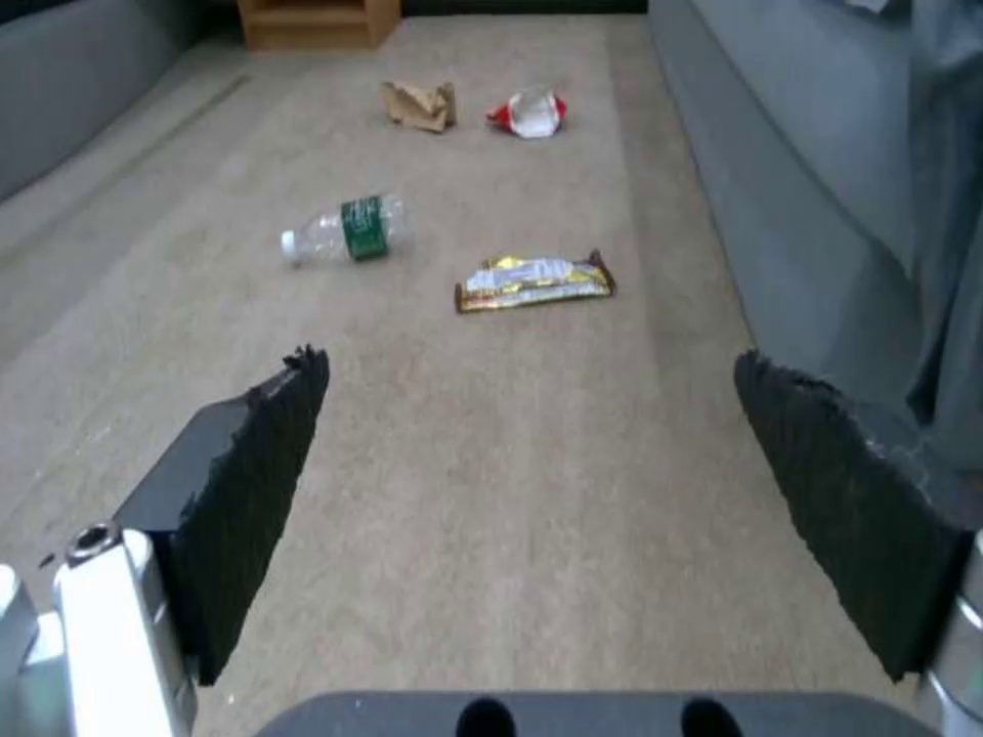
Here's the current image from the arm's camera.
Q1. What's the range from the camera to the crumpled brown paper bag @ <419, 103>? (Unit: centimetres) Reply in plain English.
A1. From where the picture was taken, the crumpled brown paper bag @ <419, 103> is about 103.6 cm away.

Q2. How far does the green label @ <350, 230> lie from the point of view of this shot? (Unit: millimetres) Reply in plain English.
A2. Measured from the camera, the green label @ <350, 230> is 698 mm away.

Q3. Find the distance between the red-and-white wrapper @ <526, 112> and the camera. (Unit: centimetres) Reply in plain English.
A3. The red-and-white wrapper @ <526, 112> is at a depth of 99.5 cm.

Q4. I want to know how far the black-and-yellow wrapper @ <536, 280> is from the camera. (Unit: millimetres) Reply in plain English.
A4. The black-and-yellow wrapper @ <536, 280> lies at roughly 667 mm from the camera.

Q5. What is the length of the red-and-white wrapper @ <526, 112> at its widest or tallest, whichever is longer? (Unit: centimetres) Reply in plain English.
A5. End to end, the red-and-white wrapper @ <526, 112> spans about 16.2 cm.

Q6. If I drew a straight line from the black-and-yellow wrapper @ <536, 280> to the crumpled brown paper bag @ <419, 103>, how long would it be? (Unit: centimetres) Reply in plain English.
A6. The black-and-yellow wrapper @ <536, 280> and the crumpled brown paper bag @ <419, 103> sit about 53.6 cm from each other.

